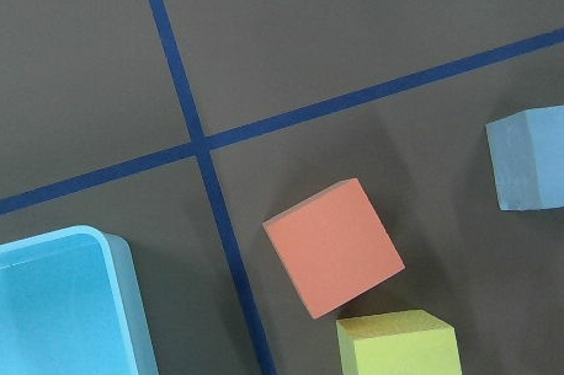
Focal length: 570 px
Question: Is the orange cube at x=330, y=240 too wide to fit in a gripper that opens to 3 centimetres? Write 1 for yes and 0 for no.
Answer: 1

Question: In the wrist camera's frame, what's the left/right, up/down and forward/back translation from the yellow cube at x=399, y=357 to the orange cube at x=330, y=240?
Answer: left 3.8 centimetres, up 6.5 centimetres, forward 1.0 centimetres

